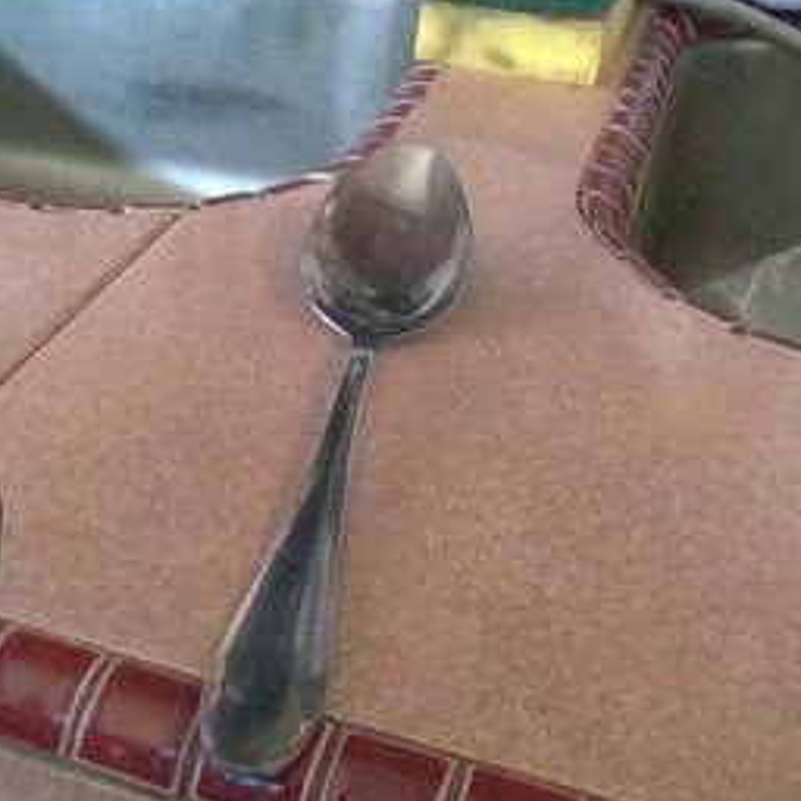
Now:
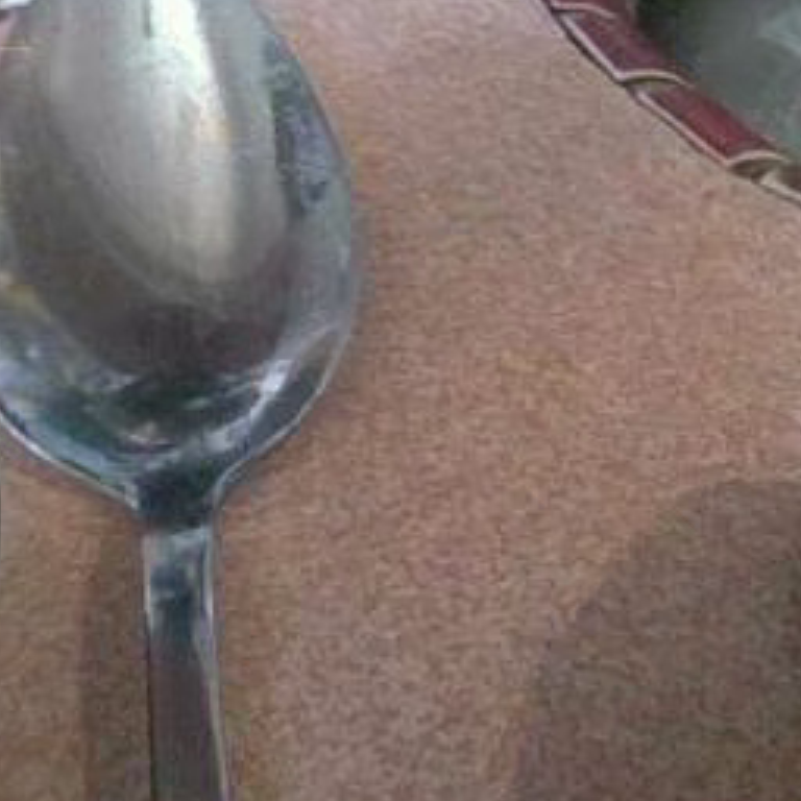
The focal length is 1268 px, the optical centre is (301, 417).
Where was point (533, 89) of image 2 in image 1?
[571, 250]
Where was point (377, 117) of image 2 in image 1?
[496, 249]
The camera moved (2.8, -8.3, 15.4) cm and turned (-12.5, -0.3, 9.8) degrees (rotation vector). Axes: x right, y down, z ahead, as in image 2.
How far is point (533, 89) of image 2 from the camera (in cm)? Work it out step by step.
Match in image 1: (571, 250)
Lens distortion: small
Corrected for the turn = (571, 250) rotated by (12.5, 0.3, -9.8) degrees = (535, -92)
Shift in y = -92 - 89 = -181 px
Pixels from centre = -92 - 417 = -509 px
Depth = (focal length · move down - pixels from centre · move ahead) / shift = (1268 · (-8.3) - (-509) · 15.4) / (-181) = (-10524.4 - (-7838.6)) / (-181) = -2685.8 / (-181) = 14.8 cm
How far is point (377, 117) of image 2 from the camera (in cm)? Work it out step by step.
Match in image 1: (496, 249)
Lens distortion: small
Corrected for the turn = (496, 249) rotated by (12.5, 0.3, -9.8) degrees = (456, -79)
Shift in y = -79 - 117 = -196 px
Pixels from centre = -79 - 417 = -496 px
Depth = (focal length · move down - pixels from centre · move ahead) / shift = (1268 · (-8.3) - (-496) · 15.4) / (-196) = (-10524.4 - (-7638.4)) / (-196) = -2886 / (-196) = 14.7 cm
